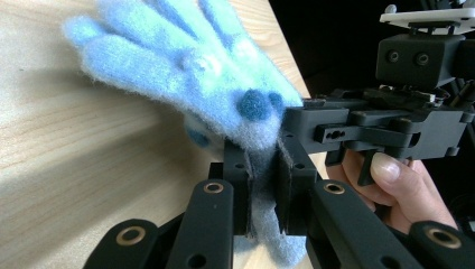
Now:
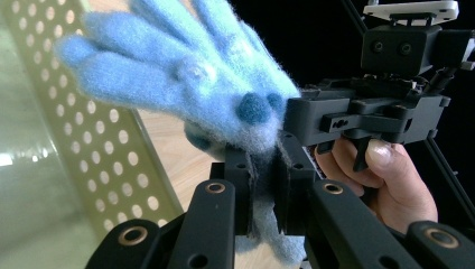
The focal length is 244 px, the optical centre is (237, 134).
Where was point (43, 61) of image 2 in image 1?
out of view
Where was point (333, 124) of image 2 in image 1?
moved
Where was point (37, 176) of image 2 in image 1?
out of view
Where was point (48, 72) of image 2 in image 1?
out of view
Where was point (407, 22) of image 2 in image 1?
moved
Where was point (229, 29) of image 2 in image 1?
moved
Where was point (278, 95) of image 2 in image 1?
moved
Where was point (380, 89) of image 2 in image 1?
moved
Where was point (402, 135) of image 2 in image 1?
moved
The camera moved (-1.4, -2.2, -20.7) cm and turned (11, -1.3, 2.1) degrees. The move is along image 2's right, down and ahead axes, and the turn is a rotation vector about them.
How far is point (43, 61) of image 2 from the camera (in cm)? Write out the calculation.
Match in image 1: out of view, so can't triangulate
Depth by eye ≈ 17.8 cm
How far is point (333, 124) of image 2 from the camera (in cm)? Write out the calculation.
Match in image 1: it moved, so can't triangulate
Depth by eye ≈ 12.6 cm
